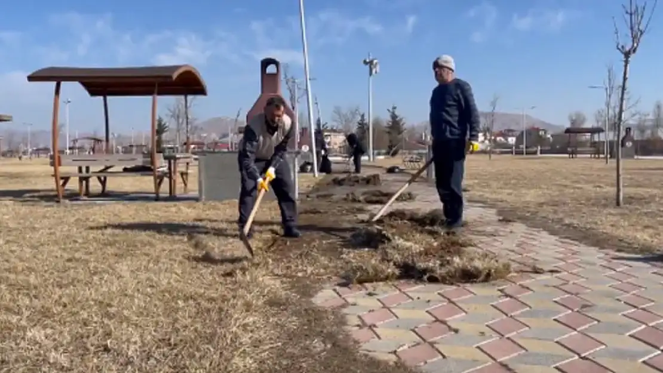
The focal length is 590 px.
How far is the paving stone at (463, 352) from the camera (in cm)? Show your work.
Opposite edges: (434, 344), (493, 360)
Physical size ≈ 28.5 cm
Apparent size = √((493 - 434)² + (360 - 344)²) = 61 px
Distance from the camera = focal length · physical size / apparent size = 590 · 28.5 / 61 = 275.7 cm
